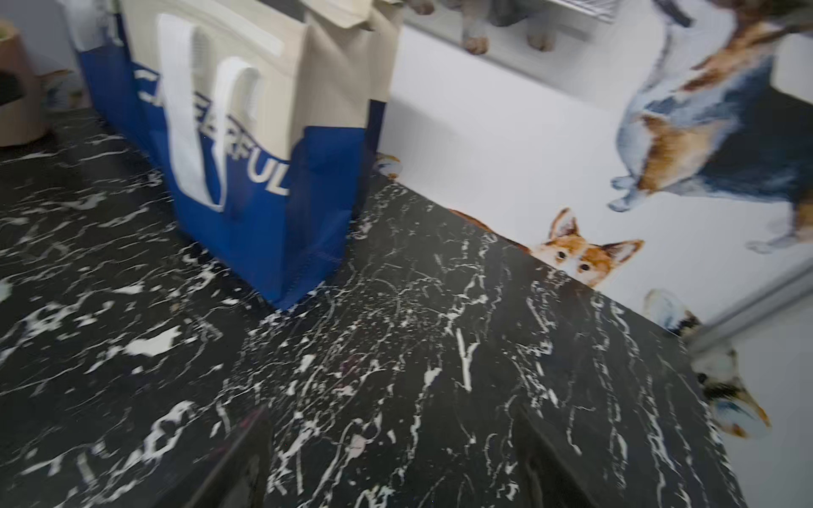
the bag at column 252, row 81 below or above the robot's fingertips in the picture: above
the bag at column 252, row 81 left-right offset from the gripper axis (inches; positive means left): +4.3
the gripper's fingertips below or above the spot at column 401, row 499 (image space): above
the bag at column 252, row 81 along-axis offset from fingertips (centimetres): 18.4
